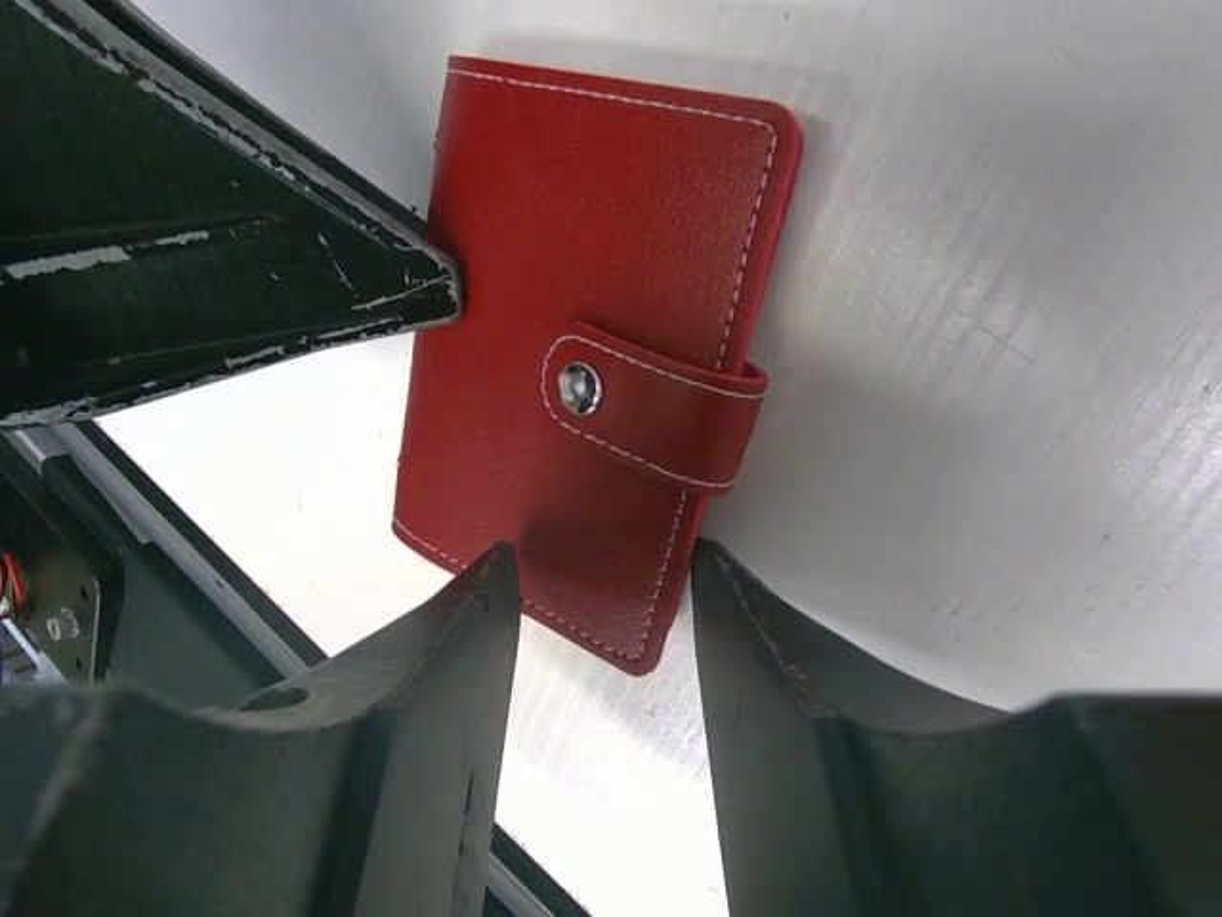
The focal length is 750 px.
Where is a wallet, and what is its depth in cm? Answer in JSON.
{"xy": [608, 211], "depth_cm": 12.9}
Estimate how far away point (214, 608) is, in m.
0.270
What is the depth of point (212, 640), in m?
0.265
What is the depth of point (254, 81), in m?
0.192
